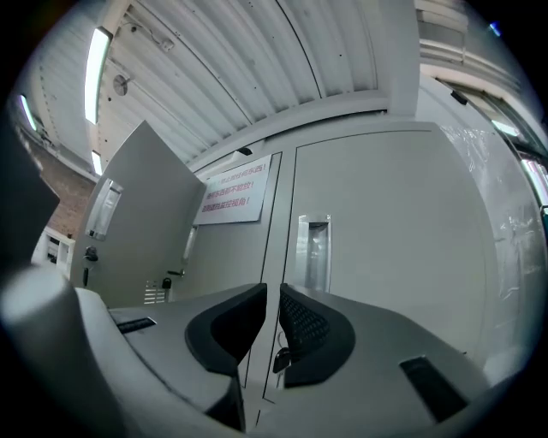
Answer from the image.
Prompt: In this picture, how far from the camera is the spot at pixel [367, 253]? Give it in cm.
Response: I'd say 11.7 centimetres.

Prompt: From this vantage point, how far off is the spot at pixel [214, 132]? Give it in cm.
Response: Maybe 127.0 centimetres.

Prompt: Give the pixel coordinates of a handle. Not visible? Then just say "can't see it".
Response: [312, 252]

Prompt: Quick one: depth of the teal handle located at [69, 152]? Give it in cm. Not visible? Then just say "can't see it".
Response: can't see it

